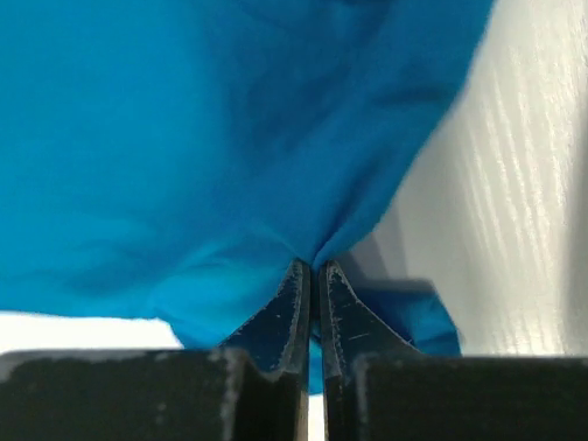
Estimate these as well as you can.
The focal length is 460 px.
Which one is more distant from the lens: pixel (546, 230) or pixel (568, 370)?
(A) pixel (568, 370)
(B) pixel (546, 230)
(B) pixel (546, 230)

I'd like the distance from the camera to pixel (64, 34).
(A) 6.8in
(B) 13.8in
(A) 6.8in

how far between pixel (516, 118) and pixel (540, 93)
0.5in.

I want to know how far pixel (540, 93) is from the camera.
(A) 17.8in
(B) 10.5in
(C) 6.2in
(D) 3.6in
(C) 6.2in

What's the range from the camera to pixel (516, 118)?
(A) 3.5in
(B) 1.9in
(C) 6.4in
(C) 6.4in

What distance separates pixel (551, 124) from the camera?
(A) 6.3in
(B) 4.0in
(A) 6.3in

How far does pixel (152, 407) lie from the point of view of this shot?
(A) 0.3in
(B) 1.3in
(C) 0.7in
(B) 1.3in

Could you tell me how far apart pixel (546, 230) and pixel (568, 370) really are?
(A) 20.6in
(B) 3.8in
(C) 11.7in
(D) 6.6in
(D) 6.6in

